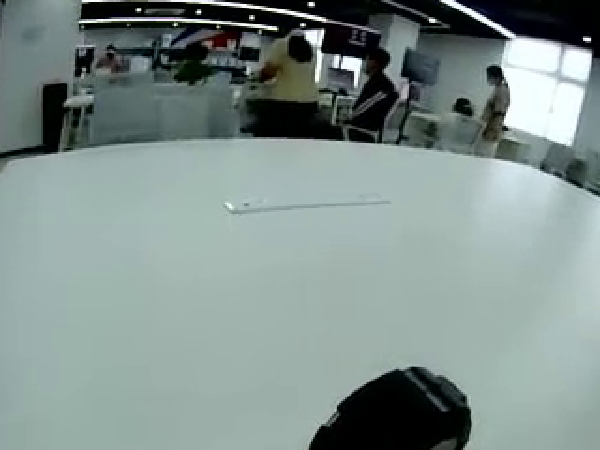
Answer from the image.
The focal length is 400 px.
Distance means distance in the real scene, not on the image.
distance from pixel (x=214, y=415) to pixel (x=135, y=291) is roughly 17.8 cm
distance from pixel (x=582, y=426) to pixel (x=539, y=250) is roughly 42.5 cm
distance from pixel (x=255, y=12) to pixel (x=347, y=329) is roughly 733.1 cm
